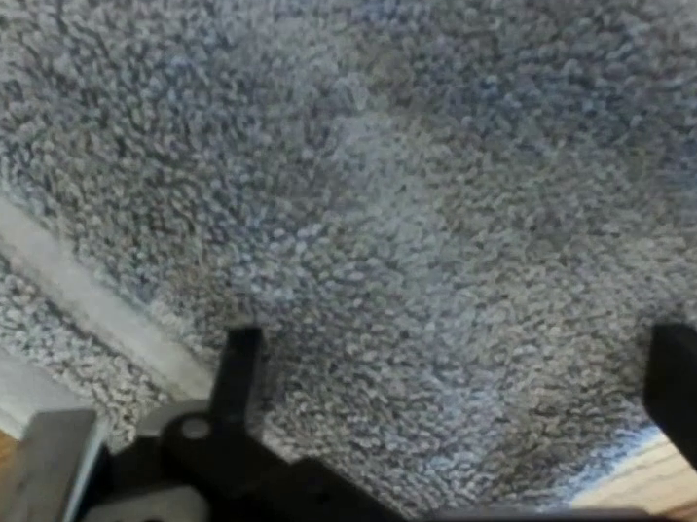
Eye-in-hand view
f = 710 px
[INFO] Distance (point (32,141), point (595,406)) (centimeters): 14.5
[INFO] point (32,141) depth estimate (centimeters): 14.7
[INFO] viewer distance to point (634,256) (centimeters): 16.8
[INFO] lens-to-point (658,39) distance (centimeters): 14.9
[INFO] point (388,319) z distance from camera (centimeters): 16.8
